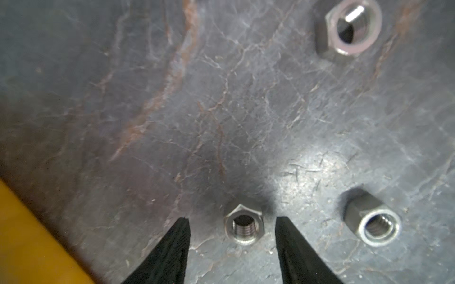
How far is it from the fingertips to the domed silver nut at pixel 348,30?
12.0 cm.
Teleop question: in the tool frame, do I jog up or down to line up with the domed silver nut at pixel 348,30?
Up.
